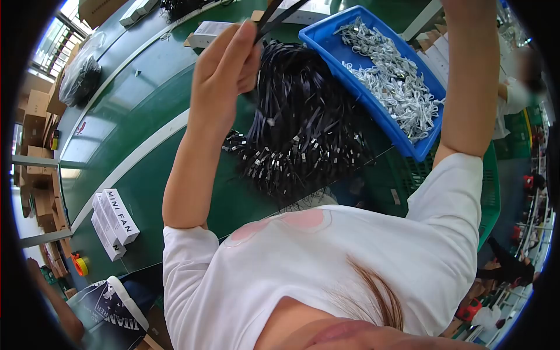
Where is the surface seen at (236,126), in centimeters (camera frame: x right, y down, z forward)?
(-11.8, -9.5, 40.2)

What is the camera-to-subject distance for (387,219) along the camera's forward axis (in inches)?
8.23

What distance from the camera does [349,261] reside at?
17.2cm

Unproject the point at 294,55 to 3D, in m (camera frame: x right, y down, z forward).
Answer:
(0.016, -0.244, 0.336)

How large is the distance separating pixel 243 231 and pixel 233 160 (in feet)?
0.643

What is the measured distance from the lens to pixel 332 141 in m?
0.379

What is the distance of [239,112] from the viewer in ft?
1.328

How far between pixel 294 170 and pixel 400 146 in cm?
27.3

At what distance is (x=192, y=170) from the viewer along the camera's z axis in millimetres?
193

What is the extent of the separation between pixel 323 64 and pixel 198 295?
512mm

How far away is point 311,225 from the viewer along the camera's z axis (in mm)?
222

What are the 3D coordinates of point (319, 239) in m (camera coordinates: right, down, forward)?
(0.039, 0.087, 0.202)

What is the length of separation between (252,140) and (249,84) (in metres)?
0.218

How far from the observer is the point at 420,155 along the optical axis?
1.119 feet

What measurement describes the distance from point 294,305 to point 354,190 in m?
1.054

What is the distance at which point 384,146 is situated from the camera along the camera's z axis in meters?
0.412

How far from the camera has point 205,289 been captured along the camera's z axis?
17.6 centimetres

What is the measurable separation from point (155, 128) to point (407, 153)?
2.231ft
